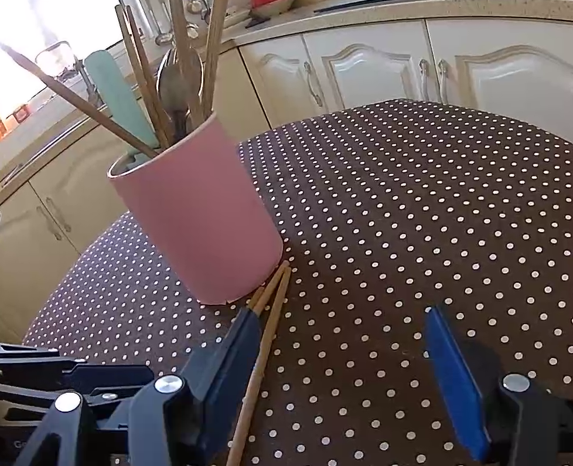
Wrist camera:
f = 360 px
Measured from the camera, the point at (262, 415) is 16.6 cm away.
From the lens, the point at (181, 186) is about 19.5 cm away.
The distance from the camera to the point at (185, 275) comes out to 23.7 cm.
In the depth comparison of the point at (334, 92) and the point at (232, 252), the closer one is the point at (232, 252).
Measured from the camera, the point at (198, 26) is 155.3 cm away.
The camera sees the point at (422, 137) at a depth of 31.4 cm.
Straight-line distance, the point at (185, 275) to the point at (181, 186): 6.9 cm.
